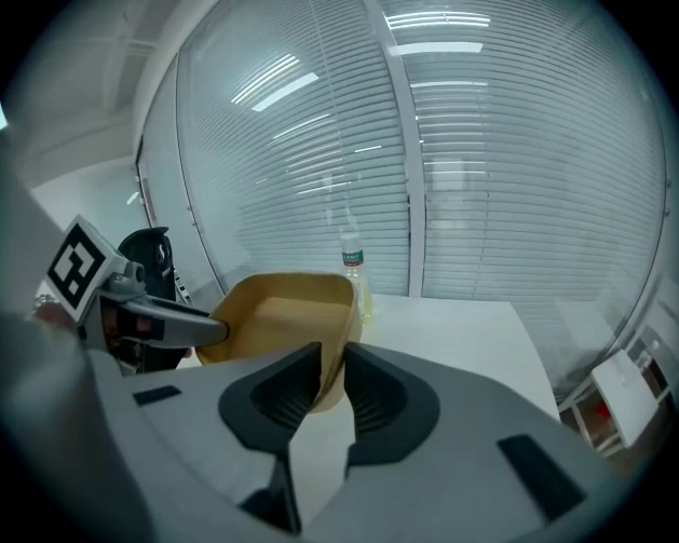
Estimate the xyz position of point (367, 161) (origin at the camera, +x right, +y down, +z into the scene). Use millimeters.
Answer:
(66, -256, 333)

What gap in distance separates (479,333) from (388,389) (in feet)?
1.100

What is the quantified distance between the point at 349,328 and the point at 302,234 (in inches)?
17.14

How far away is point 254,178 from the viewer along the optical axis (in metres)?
0.469

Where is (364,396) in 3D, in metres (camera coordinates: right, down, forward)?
(0.014, 0.072, 0.081)

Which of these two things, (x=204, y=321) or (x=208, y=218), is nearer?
(x=204, y=321)

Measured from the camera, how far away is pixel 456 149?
0.797ft

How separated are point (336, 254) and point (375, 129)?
34.3cm

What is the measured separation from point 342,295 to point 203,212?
3.070ft

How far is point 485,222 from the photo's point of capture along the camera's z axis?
283 mm

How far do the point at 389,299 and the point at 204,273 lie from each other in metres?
1.187

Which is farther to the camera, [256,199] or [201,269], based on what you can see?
[201,269]

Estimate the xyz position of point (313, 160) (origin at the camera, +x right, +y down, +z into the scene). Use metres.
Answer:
(-0.068, -0.292, 0.375)

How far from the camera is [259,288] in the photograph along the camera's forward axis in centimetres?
19.1

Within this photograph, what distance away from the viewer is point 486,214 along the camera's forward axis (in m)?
0.274

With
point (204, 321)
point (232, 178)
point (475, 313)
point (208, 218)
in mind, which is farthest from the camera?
point (208, 218)

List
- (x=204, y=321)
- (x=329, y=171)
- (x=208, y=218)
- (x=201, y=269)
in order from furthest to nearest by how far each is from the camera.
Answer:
(x=201, y=269)
(x=208, y=218)
(x=329, y=171)
(x=204, y=321)

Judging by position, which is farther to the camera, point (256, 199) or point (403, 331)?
point (256, 199)

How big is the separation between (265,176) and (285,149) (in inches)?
4.57

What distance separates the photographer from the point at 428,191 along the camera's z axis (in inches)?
12.09

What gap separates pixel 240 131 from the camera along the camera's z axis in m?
0.397

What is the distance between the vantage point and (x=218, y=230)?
0.677 m

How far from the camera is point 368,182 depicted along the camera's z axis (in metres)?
0.357
